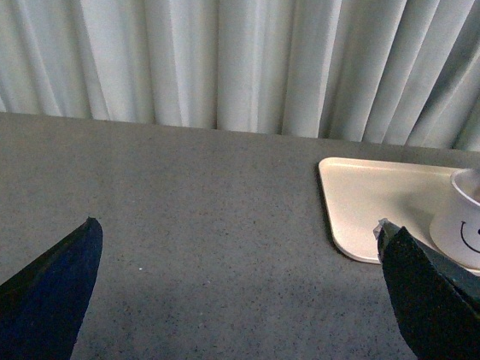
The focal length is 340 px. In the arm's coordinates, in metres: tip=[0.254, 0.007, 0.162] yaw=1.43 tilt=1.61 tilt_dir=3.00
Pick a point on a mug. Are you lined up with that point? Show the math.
Mug: at (456, 225)
Spot straight below the gripper: below the image
Offset right in the image ≈ 0.292 m
Offset up in the image ≈ 0.235 m
Image right, in the arm's axes = (cos(yaw), sin(yaw)) = (cos(1.43), sin(1.43)) = (0.140, 0.990)
Image up, in the arm's axes = (-sin(yaw), cos(yaw)) = (-0.990, 0.140)
Move = offset right · image right + offset up · image up = 0.292 · (0.140, 0.990) + 0.235 · (-0.990, 0.140) = (-0.192, 0.322) m
Goal = tip + move = (0.254, 0.007) + (-0.192, 0.322) = (0.062, 0.329) m
Length of the move = √((-0.192)² + 0.322²) = 0.375 m
Lined up (within 0.02 m)? 0.375 ≥ 0.02, so no
